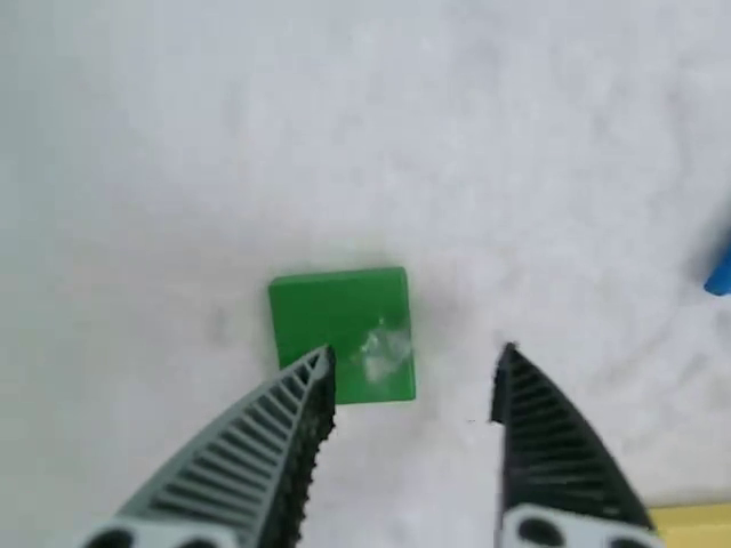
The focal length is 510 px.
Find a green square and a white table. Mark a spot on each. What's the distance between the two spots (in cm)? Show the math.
Green square: pixel (344, 331), depth ≈ 13.6 cm
White table: pixel (514, 137), depth ≈ 13.0 cm
Difference in the image plane ≈ 6.6 cm
Depth difference = 13.6 − 13.0 = 0.6 cm
Straight-line distance = √(difference in the image plane² + depth difference²) = √(6.6² + 0.6²) = 6.6 cm
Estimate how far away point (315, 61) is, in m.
0.128
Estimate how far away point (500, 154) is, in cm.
13.1
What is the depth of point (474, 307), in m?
0.140
